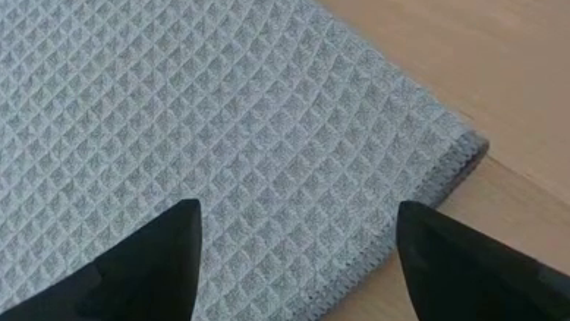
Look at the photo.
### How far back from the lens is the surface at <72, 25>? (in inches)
7.5

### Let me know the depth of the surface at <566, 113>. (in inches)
5.8

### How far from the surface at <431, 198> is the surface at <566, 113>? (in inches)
2.0

